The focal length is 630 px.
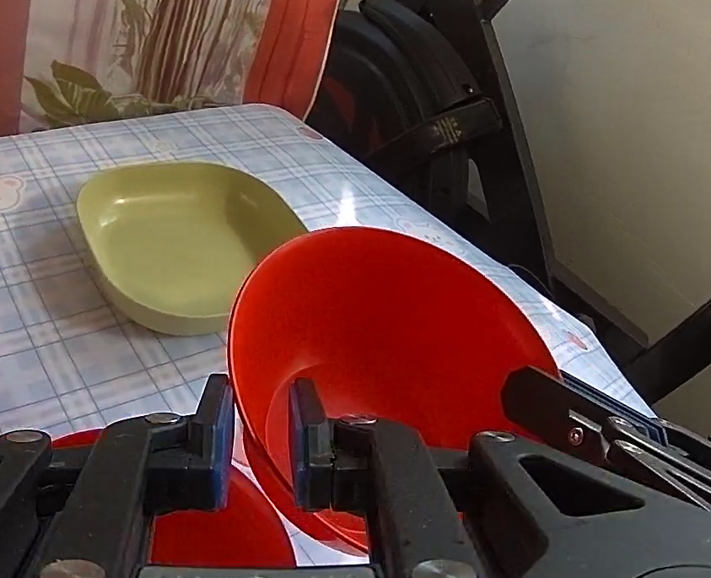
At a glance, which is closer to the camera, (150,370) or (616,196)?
(150,370)

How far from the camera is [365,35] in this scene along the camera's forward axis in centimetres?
86.7

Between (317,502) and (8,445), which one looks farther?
(317,502)

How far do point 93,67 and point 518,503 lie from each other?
67.6cm

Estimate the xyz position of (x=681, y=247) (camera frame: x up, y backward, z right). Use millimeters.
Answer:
(55, -909, 523)

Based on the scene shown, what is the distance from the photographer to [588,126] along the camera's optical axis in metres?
0.97

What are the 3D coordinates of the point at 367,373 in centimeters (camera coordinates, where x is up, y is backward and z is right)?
(-2.9, -22.0, 0.4)

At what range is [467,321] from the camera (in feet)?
0.73

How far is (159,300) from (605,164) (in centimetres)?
83.0

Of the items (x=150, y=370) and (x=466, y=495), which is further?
(x=150, y=370)

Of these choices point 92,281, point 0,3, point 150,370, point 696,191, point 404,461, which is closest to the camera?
point 404,461

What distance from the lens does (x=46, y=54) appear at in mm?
569

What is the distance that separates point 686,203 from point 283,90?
63.7 cm

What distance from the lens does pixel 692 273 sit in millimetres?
903

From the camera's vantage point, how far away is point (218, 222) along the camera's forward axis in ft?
1.46

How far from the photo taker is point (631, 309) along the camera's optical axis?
99.0 cm

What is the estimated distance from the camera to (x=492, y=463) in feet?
0.30

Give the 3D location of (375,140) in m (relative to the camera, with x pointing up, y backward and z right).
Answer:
(0.215, -0.908, 0.032)

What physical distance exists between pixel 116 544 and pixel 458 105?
0.80 metres

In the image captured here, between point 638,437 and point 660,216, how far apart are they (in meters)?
0.85

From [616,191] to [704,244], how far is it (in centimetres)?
17.4

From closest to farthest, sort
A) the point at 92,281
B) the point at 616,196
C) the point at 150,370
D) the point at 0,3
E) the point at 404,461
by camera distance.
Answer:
1. the point at 404,461
2. the point at 150,370
3. the point at 92,281
4. the point at 0,3
5. the point at 616,196

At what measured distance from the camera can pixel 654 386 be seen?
0.70 meters
